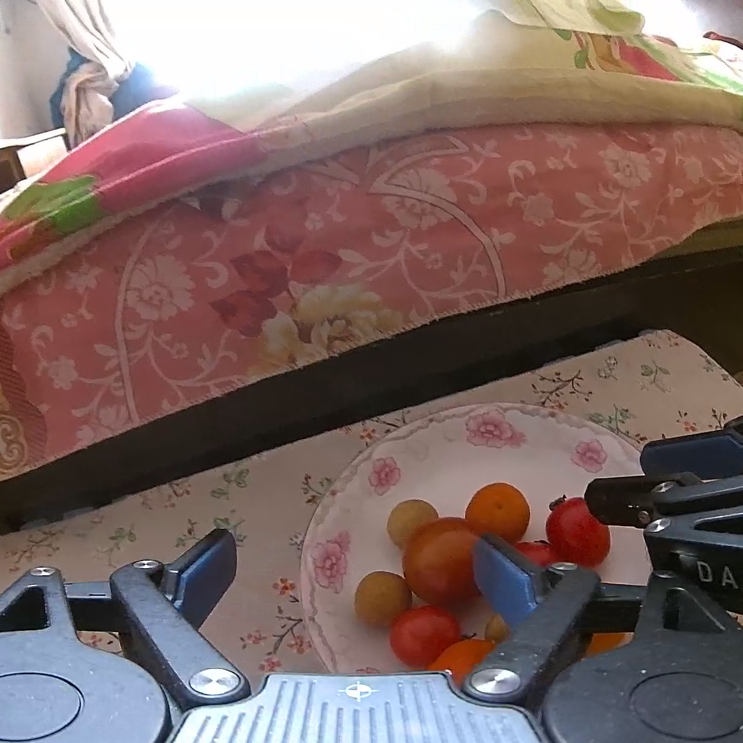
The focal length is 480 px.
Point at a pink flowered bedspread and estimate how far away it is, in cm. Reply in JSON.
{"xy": [212, 292], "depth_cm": 26.4}
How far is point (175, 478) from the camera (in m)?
0.319
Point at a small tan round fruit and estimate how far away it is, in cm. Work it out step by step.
Position in the image: (382, 594)
Edge pixels: (354, 599), (411, 599)
Span in the image = 411 - 354 = 57 px
Physical span ≈ 2.5 cm
Depth = focal length × physical span / span in the image = 480 × 2.5 / 57 = 21.1 cm
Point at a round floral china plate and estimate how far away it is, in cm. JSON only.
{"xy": [439, 458], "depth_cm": 26.5}
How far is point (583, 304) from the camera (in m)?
0.308
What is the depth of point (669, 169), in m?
0.266
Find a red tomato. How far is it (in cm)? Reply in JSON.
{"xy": [424, 631], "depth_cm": 17.9}
